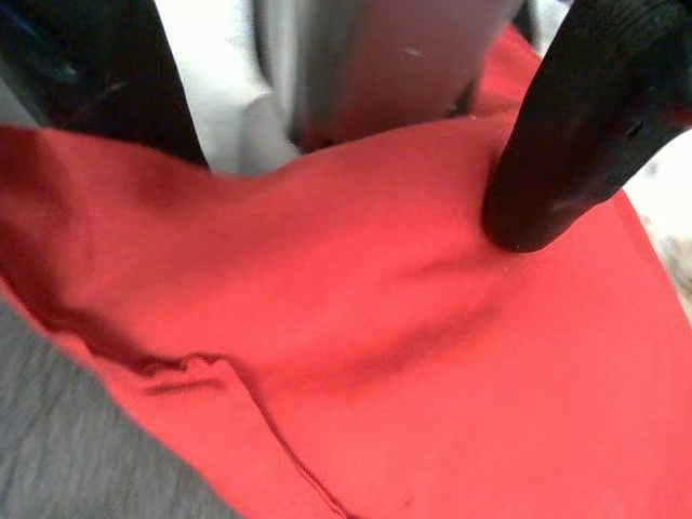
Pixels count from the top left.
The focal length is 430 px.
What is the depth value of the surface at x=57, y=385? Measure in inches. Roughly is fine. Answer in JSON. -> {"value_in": 3}
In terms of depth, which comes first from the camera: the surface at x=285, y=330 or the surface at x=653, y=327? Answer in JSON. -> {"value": "surface at x=285, y=330"}
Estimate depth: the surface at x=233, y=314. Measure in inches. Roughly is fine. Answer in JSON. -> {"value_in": 3}
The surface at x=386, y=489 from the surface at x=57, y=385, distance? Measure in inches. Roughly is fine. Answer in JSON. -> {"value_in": 3}
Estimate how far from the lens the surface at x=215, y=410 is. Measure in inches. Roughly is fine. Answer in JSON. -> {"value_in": 3}
